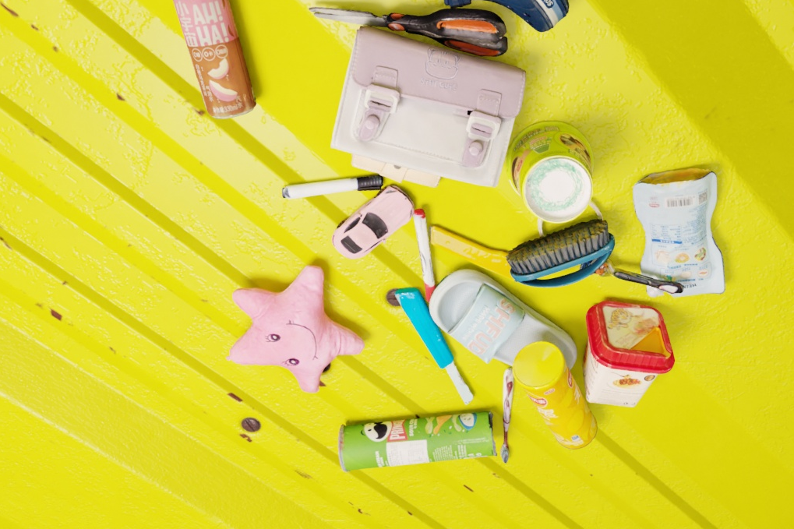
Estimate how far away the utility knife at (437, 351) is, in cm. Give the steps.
Opposite edges: (402, 288), (473, 397)
Actual size across the view ≈ 19.1 cm
Size in pixels = sqrt((473 - 402)^2 + (397 - 288)^2) = 130 px
Focal length ≈ 710 px
Distance from the camera = focal length * actual size / size in pixels = 710 * 19.1 / 130 = 104.3 cm
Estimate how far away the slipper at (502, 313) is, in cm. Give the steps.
Opposite edges: (446, 277), (571, 368)
Actual size across the view ≈ 21.8 cm
Size in pixels = sqrt((571 - 446)^2 + (368 - 277)^2) = 155 px
Distance from the camera = focal length * actual size / size in pixels = 710 * 21.8 / 155 = 99.9 cm
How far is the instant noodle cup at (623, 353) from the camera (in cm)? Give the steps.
Opposite edges: (627, 302), (627, 407)
Actual size across the view ≈ 14.8 cm
Size in pixels = 407 - 302 = 105 px
Distance from the camera = focal length * actual size / size in pixels = 710 * 14.8 / 105 = 100.1 cm
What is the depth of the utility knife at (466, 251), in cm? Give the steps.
Opposite edges: (430, 236), (509, 266)
Actual size across the view ≈ 11.4 cm
Size in pixels = sqrt((509 - 430)^2 + (266 - 236)^2) = 85 px
Distance from the camera = focal length * actual size / size in pixels = 710 * 11.4 / 85 = 95.2 cm
